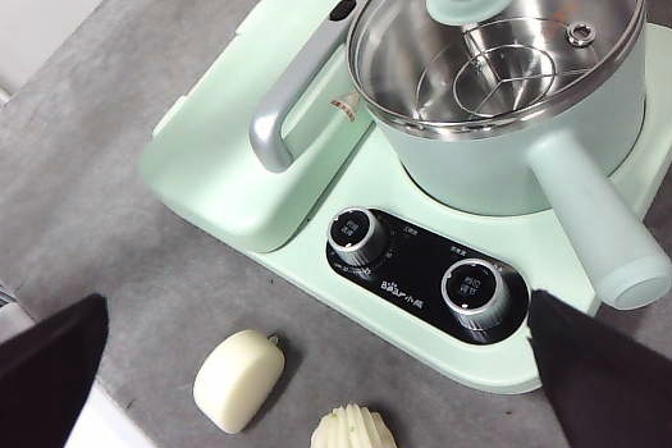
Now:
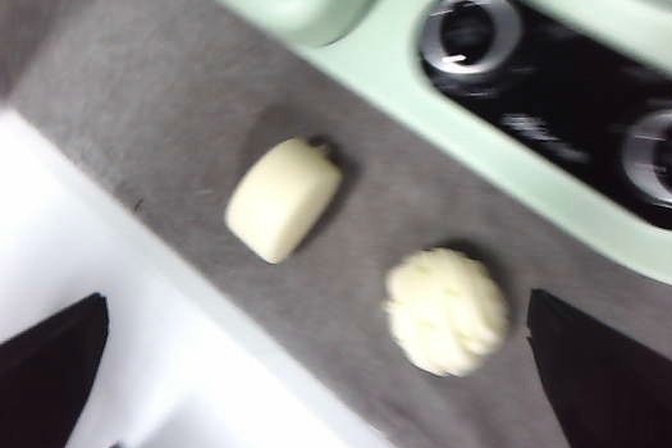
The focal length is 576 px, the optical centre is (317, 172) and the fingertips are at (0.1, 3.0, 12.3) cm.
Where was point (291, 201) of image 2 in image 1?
[242, 368]
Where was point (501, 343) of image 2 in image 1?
out of view
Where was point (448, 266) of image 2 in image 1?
[352, 412]
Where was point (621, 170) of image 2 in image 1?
[444, 308]
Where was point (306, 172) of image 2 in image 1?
[254, 348]
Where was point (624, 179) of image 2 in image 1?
[446, 314]
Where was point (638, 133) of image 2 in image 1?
[448, 279]
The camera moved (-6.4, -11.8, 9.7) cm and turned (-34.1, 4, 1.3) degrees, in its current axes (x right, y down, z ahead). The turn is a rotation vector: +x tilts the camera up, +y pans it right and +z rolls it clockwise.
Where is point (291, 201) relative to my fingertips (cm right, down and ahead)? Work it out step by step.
Match in image 1: (242, 368)
Lens distortion: small
With the camera's turn undone = (242, 368) rotated by (34.1, -4, -1.3) degrees = (202, 17)
Parallax in y = 17 - 201 = -184 px
Pixels from centre = 17 - 172 = -155 px
Depth = (focal length * move down - pixels from centre * move ahead) / parallax = (576 * (-11.8) - (-155) * 9.7) / (-184) = (-6796.8 - (-1503.5)) / (-184) = -5293.3 / (-184) = 28.8 cm
Right of the camera = (x - centre x) * depth / focal length = (291 - 317) * 28.8 / 576 = -1.3 cm
Down from the camera = (y - centre y) * depth / focal length = (201 - 172) * 28.8 / 576 = 1.5 cm
From the fingertips = (right, down, depth) - fingertips = (-1.3, 1.5, 28.8) - (0.1, 3.0, 12.3) = (-1.4, -1.5, 16.5) cm
Between the fingers? no
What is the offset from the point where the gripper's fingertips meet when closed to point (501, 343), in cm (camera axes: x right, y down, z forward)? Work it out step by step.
Match in image 1: out of view, so can't triangulate
Depth by eye ≈ 28.1 cm
Right of the camera = (x - centre x) * depth / focal length = (501 - 317) * 28.1 / 576 = 9.0 cm
Down from the camera = (y - centre y) * depth / focal length = (343 - 172) * 28.1 / 576 = 8.3 cm
From the fingertips = (right, down, depth) - fingertips = (9.0, 8.3, 28.1) - (0.1, 3.0, 12.3) = (8.9, 5.3, 15.8) cm
Between the fingers? no
